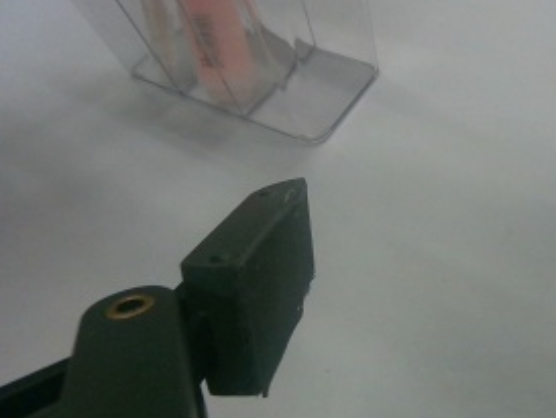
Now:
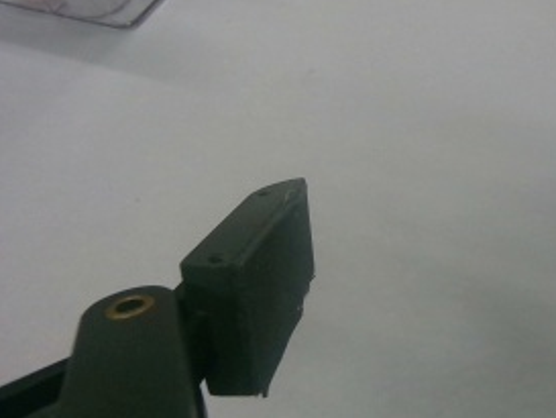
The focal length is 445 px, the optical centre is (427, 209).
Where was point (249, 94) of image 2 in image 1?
[443, 250]
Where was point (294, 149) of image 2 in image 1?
[497, 334]
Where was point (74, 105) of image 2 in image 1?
hidden
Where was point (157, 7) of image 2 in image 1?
[341, 121]
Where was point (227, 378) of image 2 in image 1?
on the gripper
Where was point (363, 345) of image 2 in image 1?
out of view
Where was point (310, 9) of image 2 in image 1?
[503, 147]
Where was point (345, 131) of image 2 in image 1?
[553, 319]
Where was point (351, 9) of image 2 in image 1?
[548, 153]
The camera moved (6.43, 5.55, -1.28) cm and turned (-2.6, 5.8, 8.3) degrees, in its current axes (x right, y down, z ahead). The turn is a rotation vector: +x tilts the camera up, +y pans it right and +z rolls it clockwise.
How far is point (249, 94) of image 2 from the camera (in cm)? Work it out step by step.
In image 1: (443, 250)
Lens distortion: small
Without the rotation = (443, 250) rotated by (2.6, -5.8, -8.3) degrees = (402, 230)
Shift in x = 402 - 249 = 153 px
Pixels from centre = 402 - 427 = -25 px
Depth = (focal length × move right - pixels from centre × move ahead) / shift = (445 × 6.43 - (-25) × (-1.28)) / 153 = (2861.35 - 32) / 153 = 2829.35 / 153 = 18.5 cm
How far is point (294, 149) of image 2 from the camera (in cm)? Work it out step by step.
In image 1: (497, 334)
Lens distortion: small
Without the rotation = (497, 334) rotated by (2.6, -5.8, -8.3) degrees = (466, 303)
Shift in x = 466 - 294 = 172 px
Pixels from centre = 466 - 427 = 39 px
Depth = (focal length × move right - pixels from centre × move ahead) / shift = (445 × 6.43 - 39 × (-1.28)) / 172 = (2861.35 - (-49.92)) / 172 = 2911.27 / 172 = 16.9 cm
